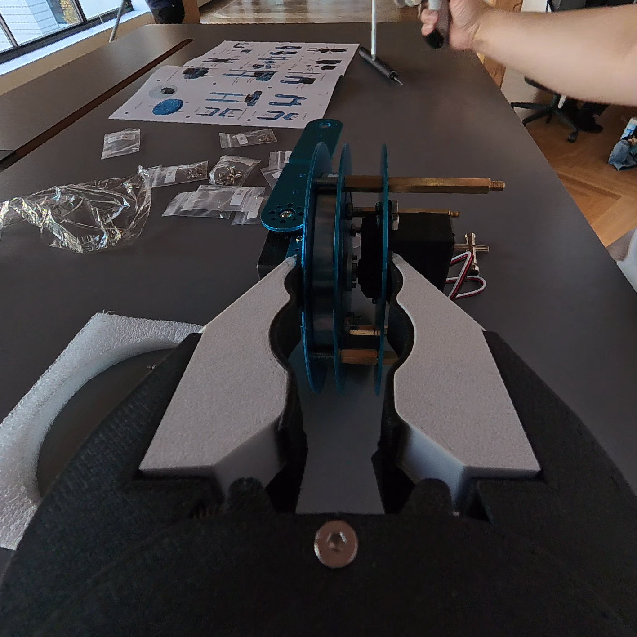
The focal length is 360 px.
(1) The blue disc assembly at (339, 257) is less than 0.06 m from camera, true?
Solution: No.
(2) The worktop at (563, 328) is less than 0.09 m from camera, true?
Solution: No.
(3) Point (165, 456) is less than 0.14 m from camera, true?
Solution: Yes.
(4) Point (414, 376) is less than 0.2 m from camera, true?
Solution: Yes.
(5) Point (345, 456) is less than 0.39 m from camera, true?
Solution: Yes.
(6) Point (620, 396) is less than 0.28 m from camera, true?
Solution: Yes.
